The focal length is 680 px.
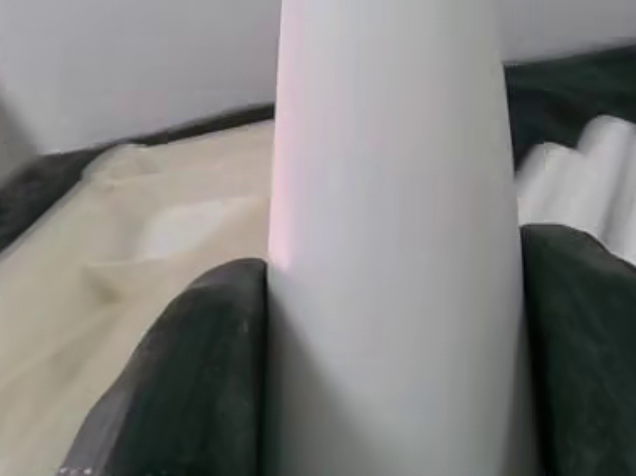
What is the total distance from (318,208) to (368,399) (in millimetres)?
24

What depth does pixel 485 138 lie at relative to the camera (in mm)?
86

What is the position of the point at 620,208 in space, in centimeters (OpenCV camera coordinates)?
(12.8, -1.3, 28.5)

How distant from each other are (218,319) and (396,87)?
0.119 feet

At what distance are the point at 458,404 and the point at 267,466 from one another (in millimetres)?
23

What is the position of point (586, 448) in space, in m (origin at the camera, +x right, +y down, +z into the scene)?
(0.025, 0.020, 0.064)

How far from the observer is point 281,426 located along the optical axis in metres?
0.078

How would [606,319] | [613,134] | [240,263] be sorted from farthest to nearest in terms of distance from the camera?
[613,134]
[240,263]
[606,319]

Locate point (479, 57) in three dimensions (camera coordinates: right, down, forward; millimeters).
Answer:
(22, -24, 91)

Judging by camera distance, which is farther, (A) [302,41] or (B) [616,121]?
(B) [616,121]

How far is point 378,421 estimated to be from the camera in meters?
0.071

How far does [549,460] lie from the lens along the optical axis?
73 millimetres

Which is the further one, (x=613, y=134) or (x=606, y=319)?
(x=613, y=134)

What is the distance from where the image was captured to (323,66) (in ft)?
0.295

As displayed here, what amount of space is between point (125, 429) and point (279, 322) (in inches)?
1.01

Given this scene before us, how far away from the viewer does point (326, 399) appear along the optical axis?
7.5 centimetres

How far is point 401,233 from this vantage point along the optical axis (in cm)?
7.8

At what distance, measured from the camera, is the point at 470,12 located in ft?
0.303

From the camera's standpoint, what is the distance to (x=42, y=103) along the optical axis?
2.629 ft

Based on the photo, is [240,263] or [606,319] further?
[240,263]

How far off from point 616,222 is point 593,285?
226 millimetres

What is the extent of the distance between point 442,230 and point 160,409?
1.44 inches

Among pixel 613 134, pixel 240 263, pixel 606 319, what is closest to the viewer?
pixel 606 319
